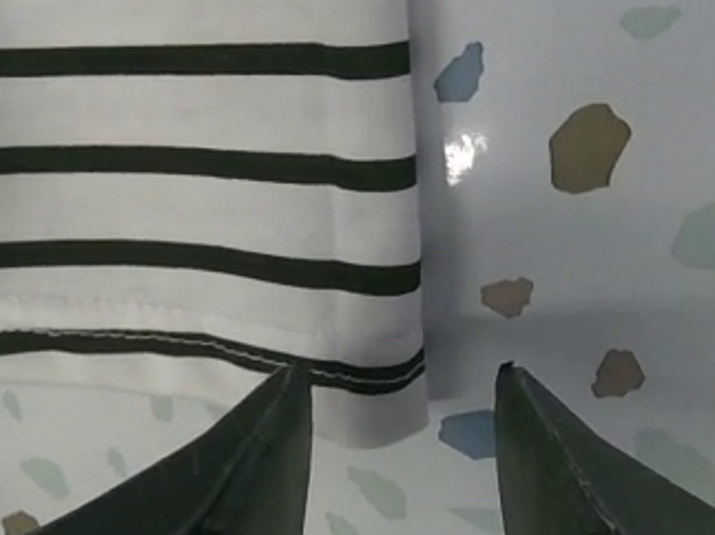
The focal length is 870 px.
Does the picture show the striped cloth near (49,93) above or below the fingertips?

above

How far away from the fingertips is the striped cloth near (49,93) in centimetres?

8.8

